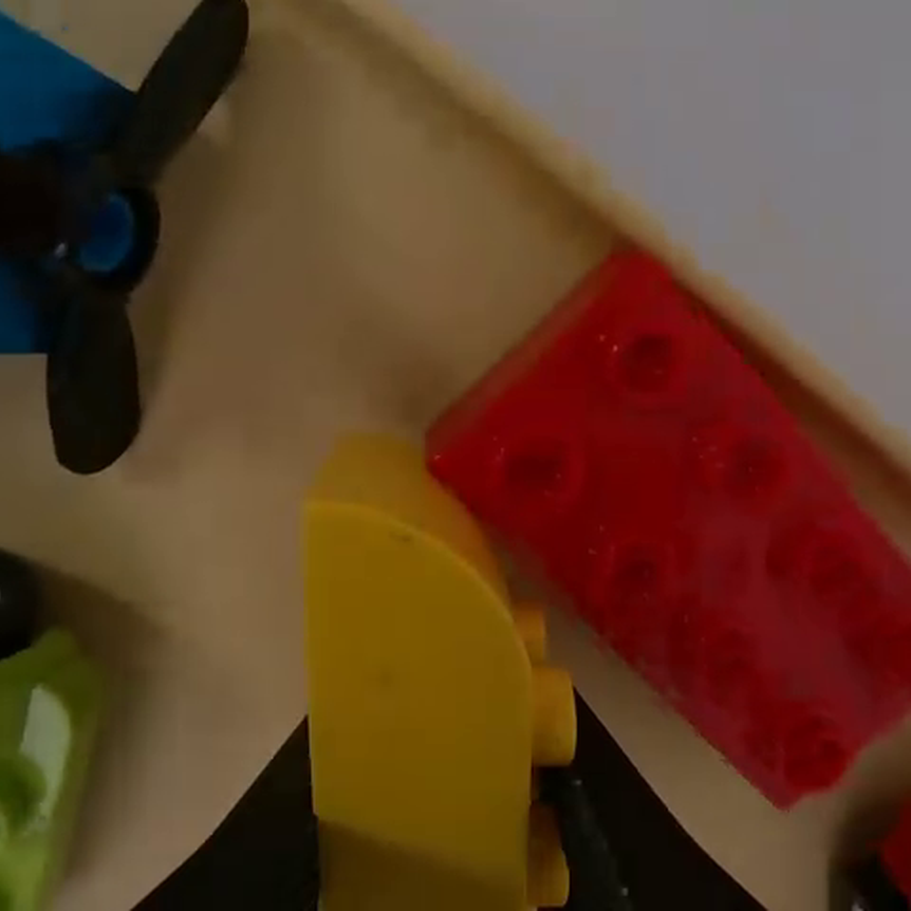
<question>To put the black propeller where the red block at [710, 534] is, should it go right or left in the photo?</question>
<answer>Right.</answer>
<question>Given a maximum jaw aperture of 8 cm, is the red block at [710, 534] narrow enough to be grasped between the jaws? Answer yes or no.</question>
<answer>Yes.</answer>
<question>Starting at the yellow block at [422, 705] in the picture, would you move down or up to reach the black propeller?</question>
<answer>Up.</answer>
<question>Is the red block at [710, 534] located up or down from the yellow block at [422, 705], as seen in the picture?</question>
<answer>Up.</answer>
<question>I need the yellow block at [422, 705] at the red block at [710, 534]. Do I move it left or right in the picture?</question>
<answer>Right.</answer>
